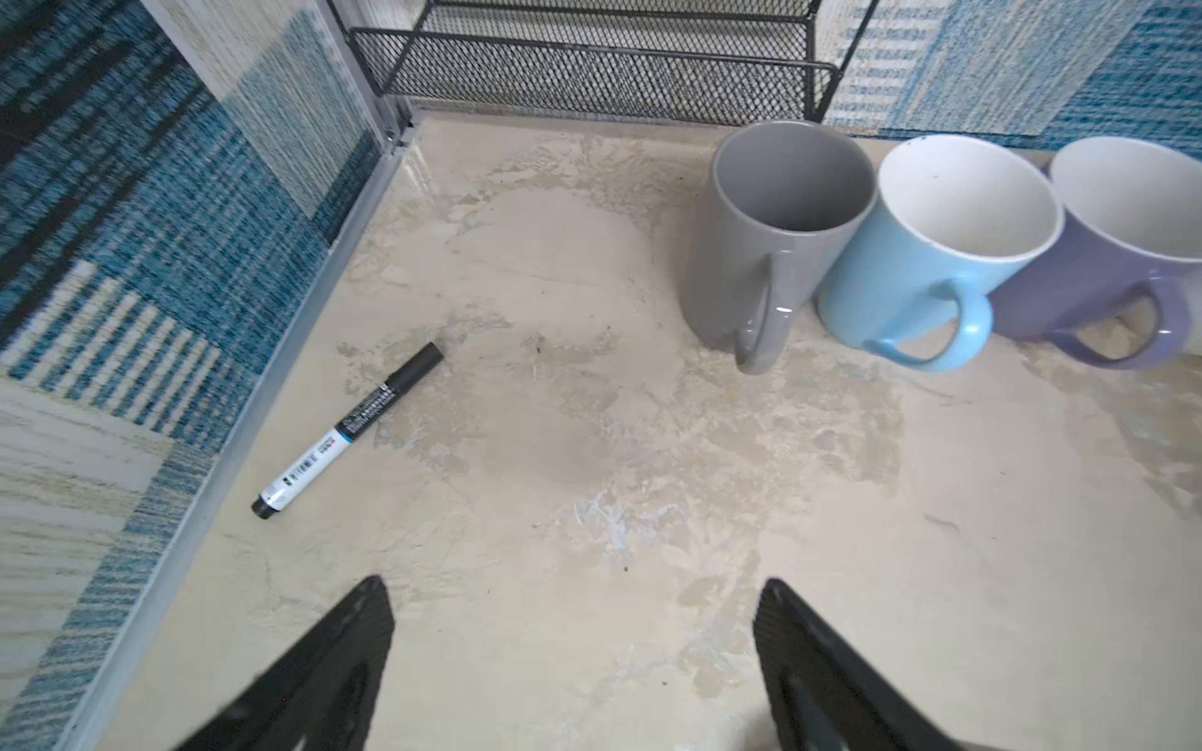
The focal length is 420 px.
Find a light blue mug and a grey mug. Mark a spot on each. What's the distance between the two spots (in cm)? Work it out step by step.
Light blue mug: at (966, 214), depth ≈ 24.5 cm
Grey mug: at (791, 189), depth ≈ 25.6 cm
Difference across the image ≈ 9.9 cm
Depth difference = 25.6 - 24.5 = 1.1 cm
Distance = sqrt(difference across the image^2 + depth difference^2) = sqrt(9.9^2 + 1.1^2) = 10.0 cm
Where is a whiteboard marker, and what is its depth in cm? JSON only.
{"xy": [315, 460], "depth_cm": 27.2}
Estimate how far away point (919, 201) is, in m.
0.257
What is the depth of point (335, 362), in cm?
31.9
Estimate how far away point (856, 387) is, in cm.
28.2
